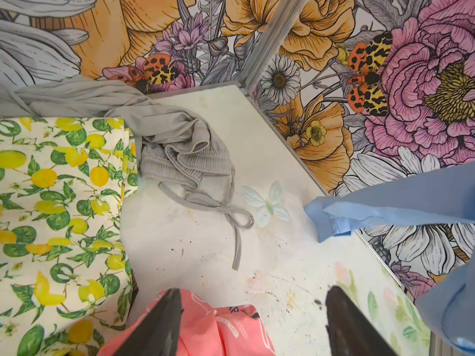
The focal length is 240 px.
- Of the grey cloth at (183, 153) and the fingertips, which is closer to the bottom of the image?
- the fingertips
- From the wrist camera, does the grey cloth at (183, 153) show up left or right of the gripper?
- left
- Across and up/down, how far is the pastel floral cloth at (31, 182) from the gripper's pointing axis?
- 243 millimeters to the left, then 41 millimeters down
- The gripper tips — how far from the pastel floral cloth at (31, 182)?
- roughly 297 millimeters
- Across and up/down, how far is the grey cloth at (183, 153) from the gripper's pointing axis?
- 108 millimeters to the left, then 56 millimeters down
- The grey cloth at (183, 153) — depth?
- roughly 366 millimeters
